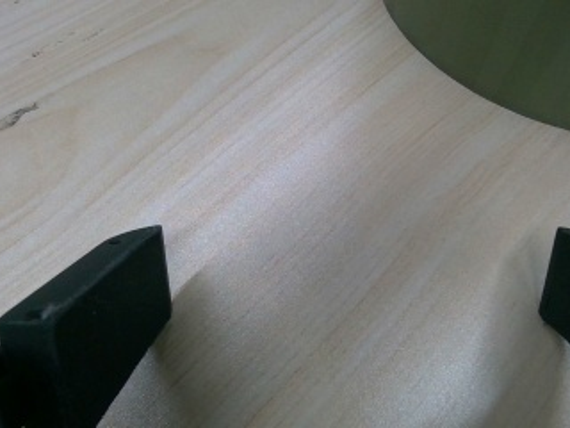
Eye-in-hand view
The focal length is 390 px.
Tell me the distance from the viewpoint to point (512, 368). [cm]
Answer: 8.6 centimeters
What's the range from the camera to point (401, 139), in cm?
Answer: 11.7 centimeters
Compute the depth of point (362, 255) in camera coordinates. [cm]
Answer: 10.1 centimeters
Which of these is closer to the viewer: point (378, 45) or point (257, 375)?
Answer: point (257, 375)
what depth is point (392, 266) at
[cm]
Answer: 9.9 centimeters
